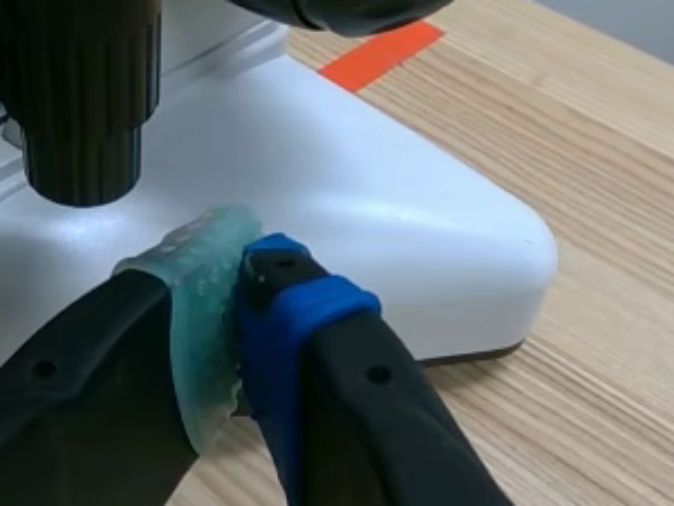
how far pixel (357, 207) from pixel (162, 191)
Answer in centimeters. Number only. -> 5
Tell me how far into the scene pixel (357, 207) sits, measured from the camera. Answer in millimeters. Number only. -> 225
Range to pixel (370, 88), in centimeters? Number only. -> 36
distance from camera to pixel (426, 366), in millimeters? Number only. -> 253
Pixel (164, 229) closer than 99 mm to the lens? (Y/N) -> N
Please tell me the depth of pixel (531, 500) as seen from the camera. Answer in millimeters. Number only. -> 230
